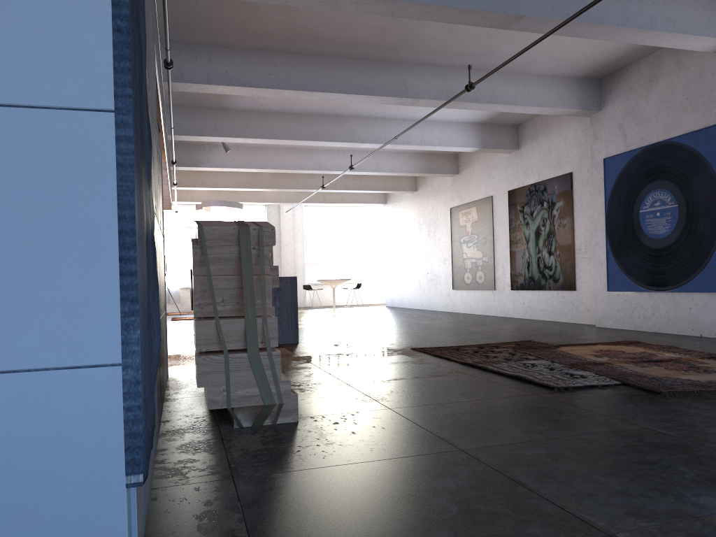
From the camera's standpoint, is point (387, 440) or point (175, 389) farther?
point (175, 389)

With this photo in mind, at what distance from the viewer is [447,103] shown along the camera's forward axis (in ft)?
27.8

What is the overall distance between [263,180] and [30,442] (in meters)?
15.7

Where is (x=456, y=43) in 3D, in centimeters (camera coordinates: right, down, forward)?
(95, -315, 817)

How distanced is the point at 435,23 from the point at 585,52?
2455 mm

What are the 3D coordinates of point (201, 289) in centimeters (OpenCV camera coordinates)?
(-109, 4, 369)

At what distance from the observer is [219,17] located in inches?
283

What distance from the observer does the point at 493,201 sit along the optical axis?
544 inches

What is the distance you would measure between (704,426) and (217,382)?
8.82 feet

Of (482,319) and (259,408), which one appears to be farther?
(482,319)

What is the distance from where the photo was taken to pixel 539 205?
12.1 m

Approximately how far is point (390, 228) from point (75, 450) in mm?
19078

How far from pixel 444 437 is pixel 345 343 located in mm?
5357

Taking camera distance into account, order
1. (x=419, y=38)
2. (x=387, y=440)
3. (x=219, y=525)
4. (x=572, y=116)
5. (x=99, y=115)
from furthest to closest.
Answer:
(x=572, y=116)
(x=419, y=38)
(x=387, y=440)
(x=219, y=525)
(x=99, y=115)

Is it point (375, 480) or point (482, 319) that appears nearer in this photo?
point (375, 480)

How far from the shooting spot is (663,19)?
22.1 ft

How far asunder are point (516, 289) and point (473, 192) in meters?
2.97

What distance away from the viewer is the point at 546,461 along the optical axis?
2.83 metres

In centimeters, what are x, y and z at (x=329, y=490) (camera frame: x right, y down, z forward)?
(-22, 85, 253)

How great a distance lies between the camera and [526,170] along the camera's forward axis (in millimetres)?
12462

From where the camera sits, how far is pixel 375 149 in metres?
14.6

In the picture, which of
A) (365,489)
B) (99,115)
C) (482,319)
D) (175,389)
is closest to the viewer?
(99,115)

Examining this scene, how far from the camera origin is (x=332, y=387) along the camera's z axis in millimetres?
5015
